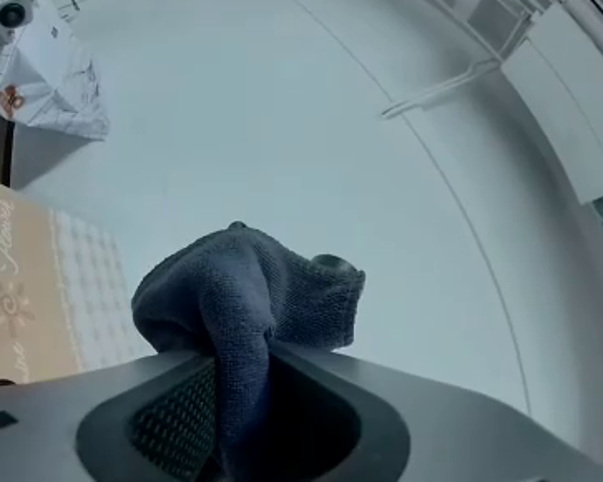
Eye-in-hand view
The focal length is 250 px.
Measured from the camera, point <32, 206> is 38.6 cm away.
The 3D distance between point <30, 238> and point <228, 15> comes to 166.2 cm.
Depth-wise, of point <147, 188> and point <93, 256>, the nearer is point <93, 256>.
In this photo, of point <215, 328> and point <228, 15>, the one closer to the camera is point <215, 328>.
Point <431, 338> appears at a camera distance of 96.0 cm.
